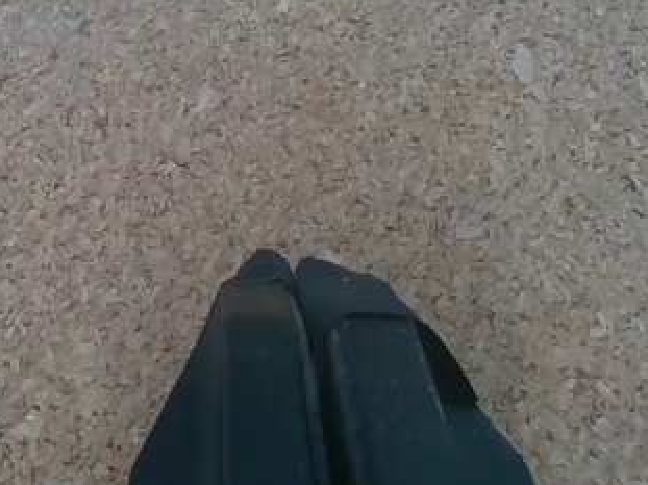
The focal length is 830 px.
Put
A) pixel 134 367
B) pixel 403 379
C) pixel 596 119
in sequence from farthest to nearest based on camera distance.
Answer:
1. pixel 596 119
2. pixel 134 367
3. pixel 403 379

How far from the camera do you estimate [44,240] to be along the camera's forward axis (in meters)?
0.112

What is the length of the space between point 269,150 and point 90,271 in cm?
3.1

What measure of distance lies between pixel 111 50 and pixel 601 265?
83 millimetres

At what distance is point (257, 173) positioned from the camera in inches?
4.66

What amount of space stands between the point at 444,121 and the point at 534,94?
0.014m

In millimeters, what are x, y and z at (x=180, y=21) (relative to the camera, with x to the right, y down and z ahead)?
(-25, -38, 137)

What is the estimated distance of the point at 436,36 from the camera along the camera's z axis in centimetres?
13.3

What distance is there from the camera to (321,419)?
0.074 meters

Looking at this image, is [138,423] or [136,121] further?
[136,121]

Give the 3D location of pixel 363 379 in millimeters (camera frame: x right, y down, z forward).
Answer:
(3, 12, 76)

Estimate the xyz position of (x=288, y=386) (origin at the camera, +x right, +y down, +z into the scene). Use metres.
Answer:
(-0.003, 0.013, 0.074)

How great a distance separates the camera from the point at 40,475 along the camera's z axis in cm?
9.3

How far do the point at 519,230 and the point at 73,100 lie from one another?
0.231 feet

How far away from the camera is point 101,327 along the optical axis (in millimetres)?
104

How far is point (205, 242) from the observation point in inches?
4.39

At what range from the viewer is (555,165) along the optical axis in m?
0.117

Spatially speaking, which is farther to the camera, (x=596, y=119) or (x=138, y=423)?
(x=596, y=119)

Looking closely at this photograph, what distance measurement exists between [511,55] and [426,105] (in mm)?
17

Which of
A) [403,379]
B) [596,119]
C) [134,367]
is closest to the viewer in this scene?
[403,379]

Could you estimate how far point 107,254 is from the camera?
0.364 feet

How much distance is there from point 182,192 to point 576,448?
0.060m

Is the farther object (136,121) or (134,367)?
(136,121)
